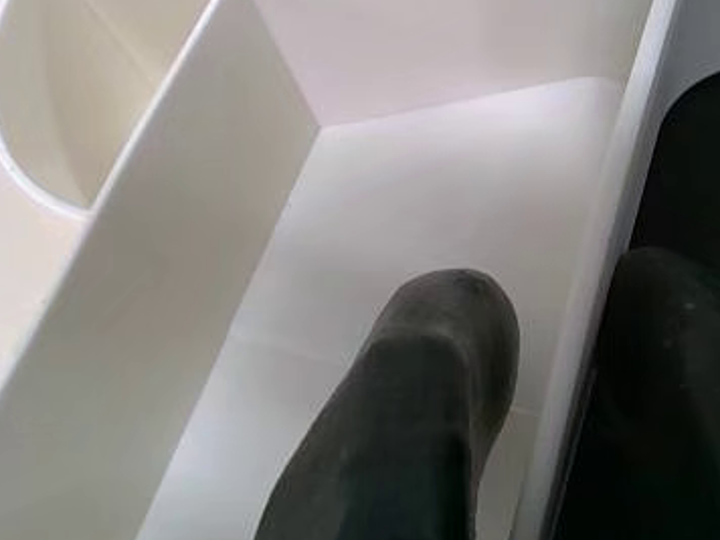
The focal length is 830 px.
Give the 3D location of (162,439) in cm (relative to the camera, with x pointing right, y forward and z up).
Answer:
(-2.9, 13.1, -2.6)

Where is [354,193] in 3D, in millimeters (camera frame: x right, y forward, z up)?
(-1, 147, 14)

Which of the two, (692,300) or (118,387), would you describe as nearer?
(692,300)

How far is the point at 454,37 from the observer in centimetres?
12.7

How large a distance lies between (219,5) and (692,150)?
7.6cm

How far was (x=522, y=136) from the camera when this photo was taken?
0.451 ft

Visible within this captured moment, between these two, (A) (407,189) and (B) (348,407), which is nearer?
(B) (348,407)

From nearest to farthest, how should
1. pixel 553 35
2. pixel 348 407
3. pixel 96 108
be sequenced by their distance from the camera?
pixel 348 407 → pixel 553 35 → pixel 96 108

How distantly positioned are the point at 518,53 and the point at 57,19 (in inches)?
3.12

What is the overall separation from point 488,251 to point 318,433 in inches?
2.62

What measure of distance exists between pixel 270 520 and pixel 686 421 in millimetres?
35

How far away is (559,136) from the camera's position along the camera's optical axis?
0.133 metres

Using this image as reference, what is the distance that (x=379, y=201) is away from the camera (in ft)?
0.472

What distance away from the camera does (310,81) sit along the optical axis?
0.148m

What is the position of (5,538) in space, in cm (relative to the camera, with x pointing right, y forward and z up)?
(-4.3, 10.8, -3.3)

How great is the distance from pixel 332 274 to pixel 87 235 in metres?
0.041

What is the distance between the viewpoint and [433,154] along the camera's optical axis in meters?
0.144

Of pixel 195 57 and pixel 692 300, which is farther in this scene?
pixel 195 57

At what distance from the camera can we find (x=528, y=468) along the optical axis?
7.8 cm

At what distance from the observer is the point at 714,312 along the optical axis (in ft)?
0.241

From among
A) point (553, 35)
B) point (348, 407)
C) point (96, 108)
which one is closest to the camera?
point (348, 407)

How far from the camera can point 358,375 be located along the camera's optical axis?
72 mm

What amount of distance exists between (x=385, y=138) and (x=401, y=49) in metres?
0.019
